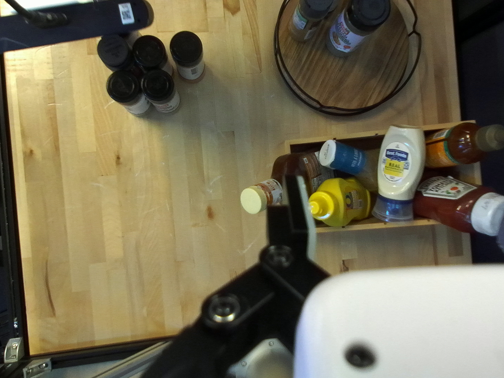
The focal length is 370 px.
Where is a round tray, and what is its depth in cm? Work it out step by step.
Pixel: (346, 84)
Edges: (275, 57), (419, 57)
Span in the image = 419 − 275 = 144 px
Real span ≈ 25.3 cm
Depth = focal length × real span ÷ span in the image = 370 × 25.3 ÷ 144 = 65.0 cm
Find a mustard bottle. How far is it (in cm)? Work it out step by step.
Pixel: (339, 204)
Edges: (340, 178), (340, 226)
Span in the image = 226 − 178 = 48 px
Real span ≈ 7.0 cm
Depth = focal length × real span ÷ span in the image = 370 × 7.0 ÷ 48 = 54.0 cm
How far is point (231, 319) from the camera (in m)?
0.100
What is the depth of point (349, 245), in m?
0.641
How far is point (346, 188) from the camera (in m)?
0.543
